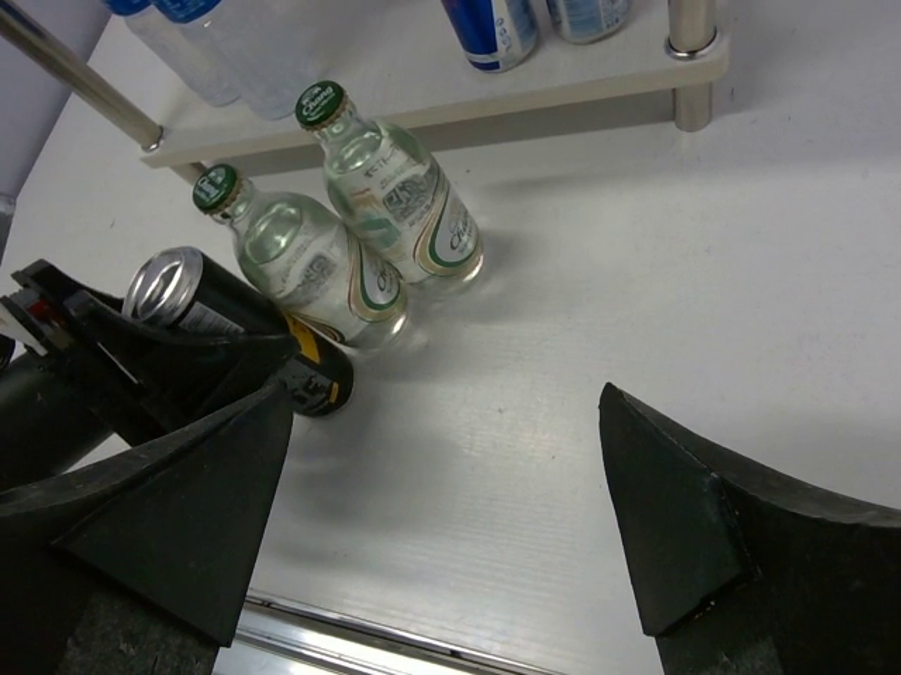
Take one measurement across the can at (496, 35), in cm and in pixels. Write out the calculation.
Physical size ≈ 5.1 cm
Endpoints: (458, 35), (537, 35)
Size in pixels = 537 - 458 = 79 px
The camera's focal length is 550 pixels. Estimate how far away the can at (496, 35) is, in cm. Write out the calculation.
Distance from the camera = focal length · physical size / size in pixels = 550 · 5.1 / 79 = 35.5 cm
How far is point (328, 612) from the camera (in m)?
0.343
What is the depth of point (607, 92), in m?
0.348
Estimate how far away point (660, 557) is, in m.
0.102
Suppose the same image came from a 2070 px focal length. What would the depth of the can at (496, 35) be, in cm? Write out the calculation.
Distance from the camera = focal length · physical size / size in pixels = 2070 · 5.1 / 79 = 133.6 cm
